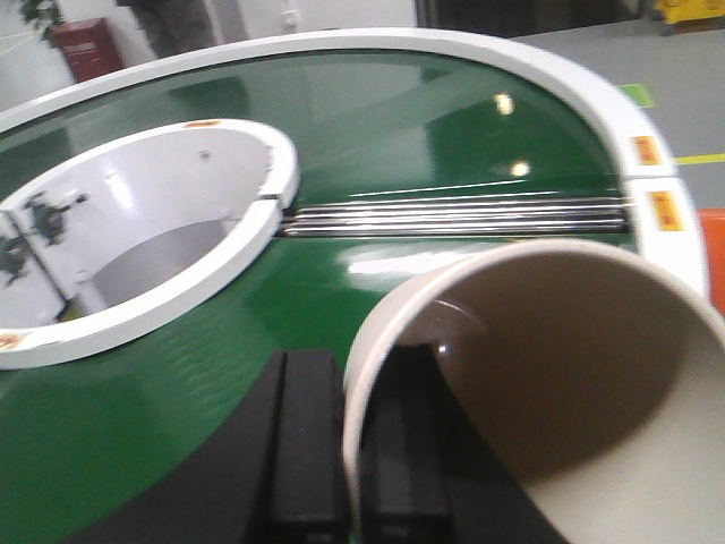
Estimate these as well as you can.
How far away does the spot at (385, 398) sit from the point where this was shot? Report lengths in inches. 3.9
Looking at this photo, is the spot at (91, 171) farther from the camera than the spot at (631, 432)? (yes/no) Yes.
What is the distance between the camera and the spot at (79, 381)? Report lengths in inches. 26.7
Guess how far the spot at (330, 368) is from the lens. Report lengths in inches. 4.3
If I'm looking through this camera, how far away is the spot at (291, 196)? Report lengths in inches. 35.8
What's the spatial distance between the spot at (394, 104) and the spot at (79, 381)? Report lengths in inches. 30.4
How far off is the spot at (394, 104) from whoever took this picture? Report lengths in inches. 45.1
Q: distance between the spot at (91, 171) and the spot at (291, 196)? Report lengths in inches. 19.4
